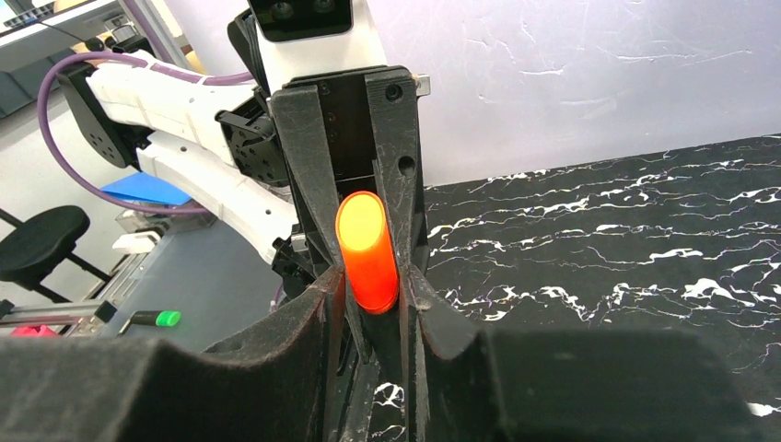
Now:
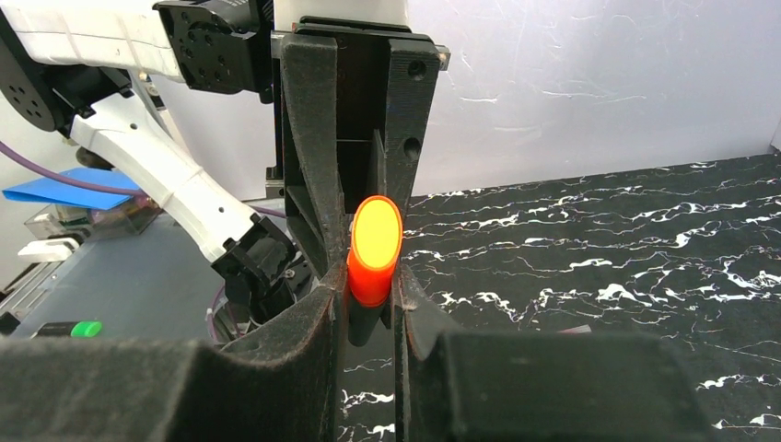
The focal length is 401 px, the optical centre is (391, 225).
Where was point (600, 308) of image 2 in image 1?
[686, 307]
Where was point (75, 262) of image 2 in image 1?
[157, 254]
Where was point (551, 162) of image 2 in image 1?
[628, 136]
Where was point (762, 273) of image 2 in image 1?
out of view
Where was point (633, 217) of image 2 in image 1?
[731, 198]
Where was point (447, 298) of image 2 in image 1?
[508, 293]
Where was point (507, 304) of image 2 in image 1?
[575, 300]
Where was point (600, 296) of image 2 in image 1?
[688, 292]
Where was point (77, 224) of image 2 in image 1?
[158, 218]
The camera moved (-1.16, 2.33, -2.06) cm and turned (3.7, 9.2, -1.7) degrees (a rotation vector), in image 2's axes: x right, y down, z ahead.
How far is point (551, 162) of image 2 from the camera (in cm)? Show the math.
Match in image 1: (628, 136)
Lens distortion: small
Corrected for the turn = (628, 136) rotated by (-3.7, -9.2, 1.7) degrees = (548, 174)
Disparity in y = 174 - 162 = 12 px
Pixels from centre = 174 - 225 = -51 px
Depth = (focal length · move down - pixels from centre · move ahead) / disparity = (401 · 2.33 - (-51) · (-2.06)) / 12 = (934.33 - 105.06) / 12 = 829.27 / 12 = 69.1 cm
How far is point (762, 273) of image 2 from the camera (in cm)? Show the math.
Match in image 1: out of view, so can't triangulate
Estimated depth ≈ 46.3 cm
